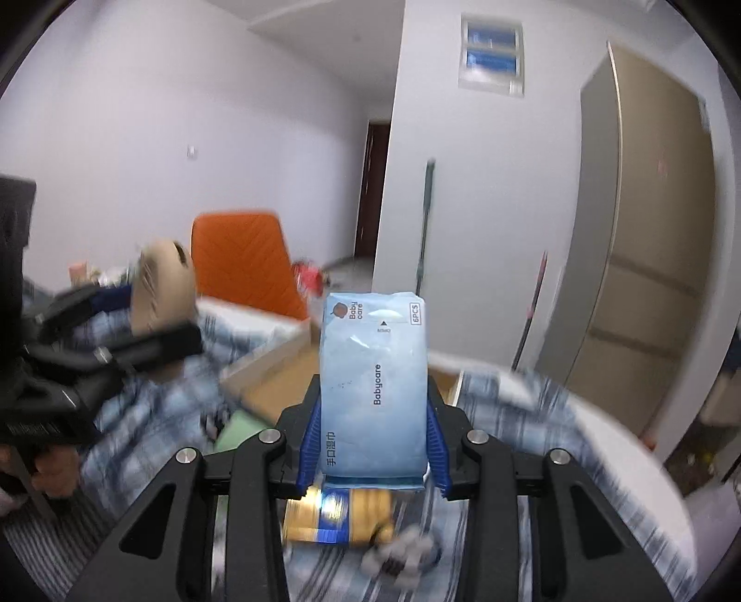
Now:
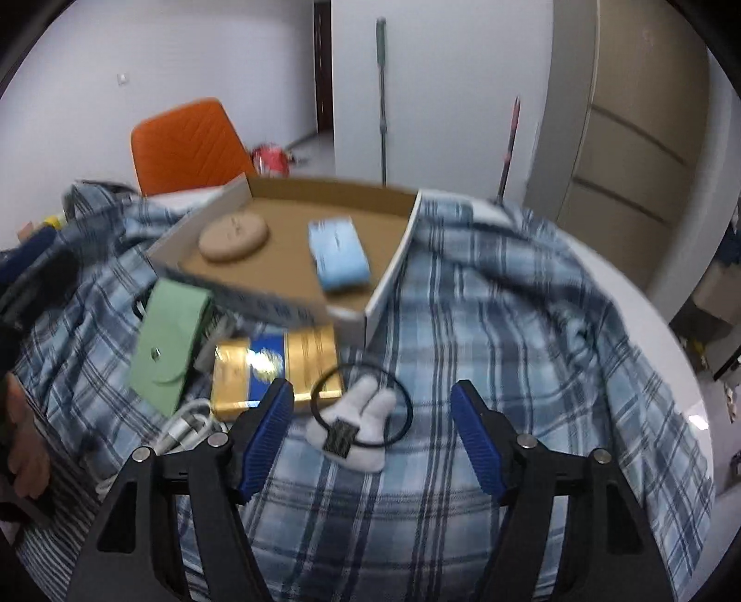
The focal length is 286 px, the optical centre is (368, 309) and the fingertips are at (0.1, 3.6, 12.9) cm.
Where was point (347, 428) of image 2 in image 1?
[395, 565]
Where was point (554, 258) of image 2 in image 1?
[561, 435]
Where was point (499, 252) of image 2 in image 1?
[518, 430]
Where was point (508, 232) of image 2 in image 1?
[527, 412]
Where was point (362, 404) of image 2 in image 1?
[406, 547]
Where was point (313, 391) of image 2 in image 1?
[372, 535]
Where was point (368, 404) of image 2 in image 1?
[410, 547]
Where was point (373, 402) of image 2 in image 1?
[413, 546]
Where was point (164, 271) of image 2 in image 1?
[235, 401]
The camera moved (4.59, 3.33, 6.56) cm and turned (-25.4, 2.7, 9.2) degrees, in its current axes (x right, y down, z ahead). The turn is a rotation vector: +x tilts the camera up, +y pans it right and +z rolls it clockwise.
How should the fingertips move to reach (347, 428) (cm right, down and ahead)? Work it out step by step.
In image 1: (395, 565)
Lens distortion: too large to triangulate
Depth ≈ 13.9 cm
Right of the camera ≈ -1.1 cm
Down from the camera ≈ 6.2 cm
From the fingertips = (right, down, depth) - fingertips = (-1.1, 6.2, 13.9) - (0.1, 3.6, 12.9) = (-1.2, 2.6, 1.0) cm
Would the fingertips close on that exact spot? no
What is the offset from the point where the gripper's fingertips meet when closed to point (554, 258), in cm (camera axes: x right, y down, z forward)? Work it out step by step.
In image 1: (561, 435)
Lens distortion: too large to triangulate
Depth ≈ 21.1 cm
Right of the camera ≈ 16.4 cm
Down from the camera ≈ -4.6 cm
From the fingertips = (right, down, depth) - fingertips = (16.4, -4.6, 21.1) - (0.1, 3.6, 12.9) = (16.3, -8.2, 8.2) cm
Would the fingertips close on that exact spot? no
